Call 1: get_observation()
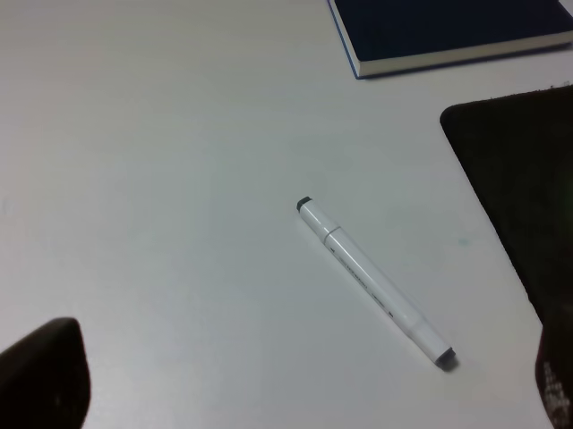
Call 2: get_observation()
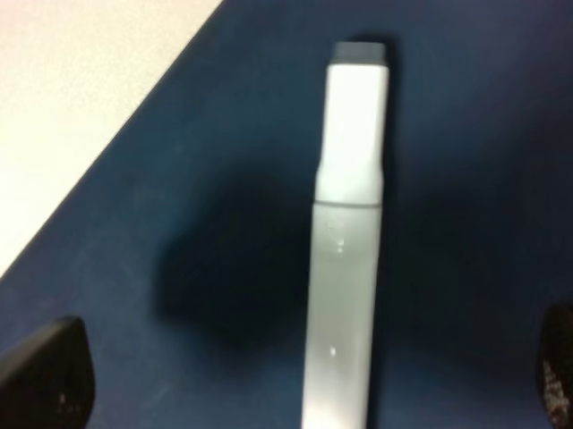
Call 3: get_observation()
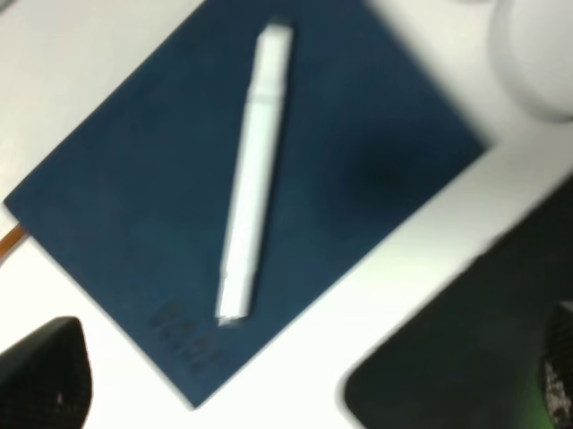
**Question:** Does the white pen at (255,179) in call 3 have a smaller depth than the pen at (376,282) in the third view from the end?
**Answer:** yes

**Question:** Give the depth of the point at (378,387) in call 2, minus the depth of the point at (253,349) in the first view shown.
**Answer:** -0.200 m

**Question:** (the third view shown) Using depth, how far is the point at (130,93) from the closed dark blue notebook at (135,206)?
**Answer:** about 0.062 m

